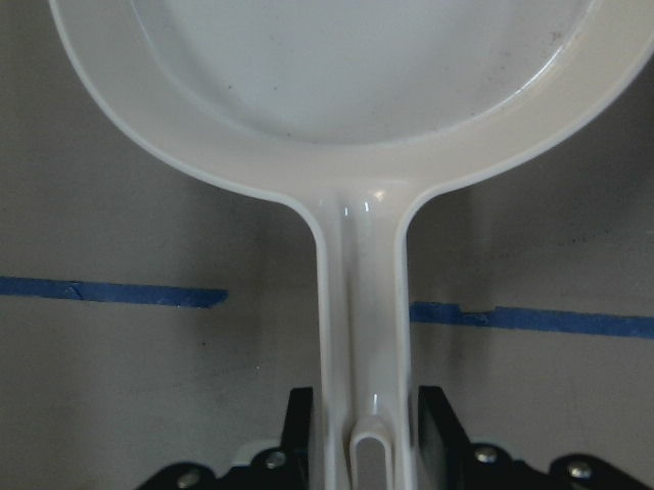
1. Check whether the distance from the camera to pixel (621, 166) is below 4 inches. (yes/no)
No.
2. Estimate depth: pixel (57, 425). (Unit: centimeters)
26.0 centimeters.
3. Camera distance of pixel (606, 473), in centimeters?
10.2 centimeters.
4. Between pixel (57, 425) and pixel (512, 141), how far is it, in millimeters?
270 millimeters.
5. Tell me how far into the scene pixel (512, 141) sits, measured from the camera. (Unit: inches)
6.3 inches.
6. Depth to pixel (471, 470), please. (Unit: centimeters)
10.7 centimeters.
